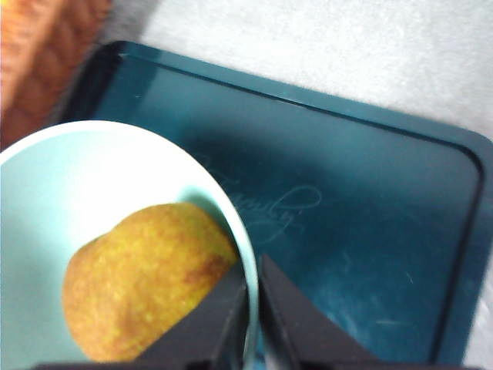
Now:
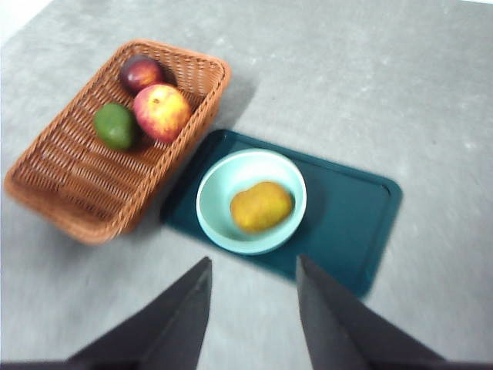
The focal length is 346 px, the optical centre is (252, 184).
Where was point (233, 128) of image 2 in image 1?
[142, 37]
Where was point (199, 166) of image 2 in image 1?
hidden
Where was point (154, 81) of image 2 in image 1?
out of view
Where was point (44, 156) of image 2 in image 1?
out of view
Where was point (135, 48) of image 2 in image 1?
out of view
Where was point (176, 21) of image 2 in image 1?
out of view
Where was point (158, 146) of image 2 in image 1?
out of view
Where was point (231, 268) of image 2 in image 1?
hidden
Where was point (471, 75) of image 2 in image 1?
out of view
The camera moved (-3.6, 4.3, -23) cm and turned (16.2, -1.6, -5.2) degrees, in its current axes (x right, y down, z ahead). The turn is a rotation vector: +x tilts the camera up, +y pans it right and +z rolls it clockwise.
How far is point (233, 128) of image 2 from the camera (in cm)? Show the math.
Match in image 1: (142, 37)
Lens distortion: small
With the camera's turn undone = (142, 37) rotated by (-16.2, 1.6, 5.2) degrees = (169, 135)
Shift in x = 169 - 233 = -64 px
Pixels from centre = 169 - 252 = -83 px
Depth = (focal length · move right - pixels from centre · move ahead) / shift = (346 · (-3.6) - (-83) · (-23)) / (-64) = (-1245.6 - 1909) / (-64) = -3154.6 / (-64) = 49.3 cm
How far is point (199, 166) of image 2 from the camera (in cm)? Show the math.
Match in image 1: hidden, so can't triangulate
Depth ≈ 47.1 cm
